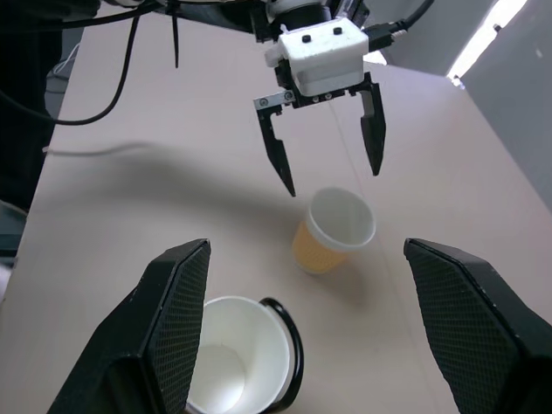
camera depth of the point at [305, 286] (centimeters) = 38.4
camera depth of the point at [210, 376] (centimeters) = 29.9
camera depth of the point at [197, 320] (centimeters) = 9.0
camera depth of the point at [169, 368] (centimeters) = 6.7
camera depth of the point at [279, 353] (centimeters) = 24.3
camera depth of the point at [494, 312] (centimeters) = 6.6
